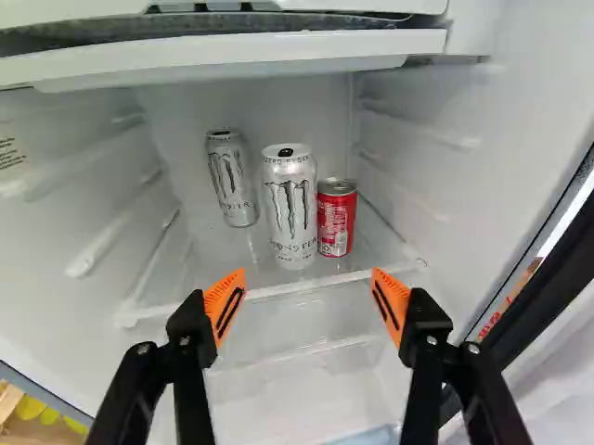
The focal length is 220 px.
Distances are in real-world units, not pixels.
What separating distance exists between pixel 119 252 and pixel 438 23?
0.393 m

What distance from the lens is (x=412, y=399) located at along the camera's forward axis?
8.8cm

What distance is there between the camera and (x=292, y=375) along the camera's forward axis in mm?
531

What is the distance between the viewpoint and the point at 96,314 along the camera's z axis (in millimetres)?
222

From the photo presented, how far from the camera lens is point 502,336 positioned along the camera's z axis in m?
0.218

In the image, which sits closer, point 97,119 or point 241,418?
point 97,119

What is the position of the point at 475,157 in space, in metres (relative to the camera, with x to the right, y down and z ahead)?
(0.162, -0.072, 0.210)

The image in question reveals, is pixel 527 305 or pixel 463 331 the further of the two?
pixel 463 331

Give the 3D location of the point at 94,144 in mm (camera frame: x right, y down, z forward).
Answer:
(-243, -101, 246)

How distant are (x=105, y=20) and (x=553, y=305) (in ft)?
1.235

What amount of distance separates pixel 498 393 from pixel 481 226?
17.4cm

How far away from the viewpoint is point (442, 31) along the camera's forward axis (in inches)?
6.48

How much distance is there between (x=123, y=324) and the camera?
25.1 cm

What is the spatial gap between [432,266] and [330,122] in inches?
12.54

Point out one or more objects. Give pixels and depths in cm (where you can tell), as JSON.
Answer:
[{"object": "red can", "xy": [336, 217], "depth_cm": 28.6}, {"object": "clear shelf", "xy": [320, 281]}, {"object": "white ledge", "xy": [233, 50], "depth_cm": 14.9}]

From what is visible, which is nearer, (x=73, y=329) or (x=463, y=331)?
(x=73, y=329)

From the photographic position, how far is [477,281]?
23.0 centimetres

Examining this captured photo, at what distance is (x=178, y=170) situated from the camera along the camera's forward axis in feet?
1.370
